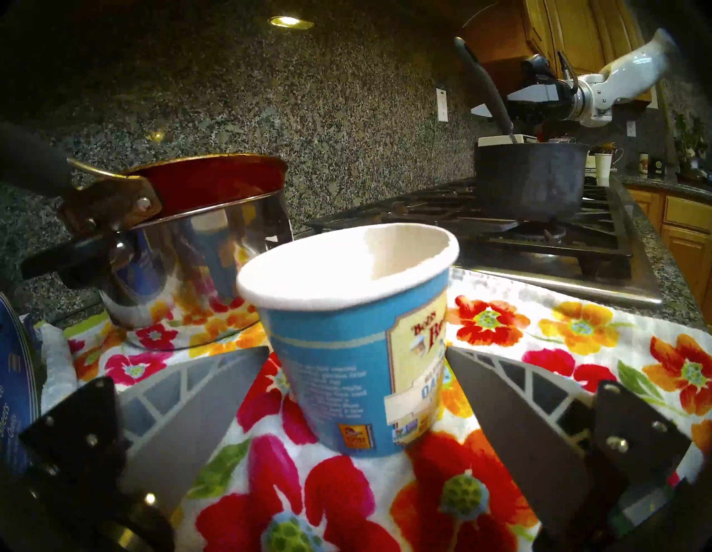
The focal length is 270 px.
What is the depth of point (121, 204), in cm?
13.8
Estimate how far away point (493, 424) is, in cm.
7.7
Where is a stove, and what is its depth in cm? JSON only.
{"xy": [589, 255], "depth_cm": 21.6}
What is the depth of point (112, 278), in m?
0.163
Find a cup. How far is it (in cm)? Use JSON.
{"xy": [352, 302], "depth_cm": 6.8}
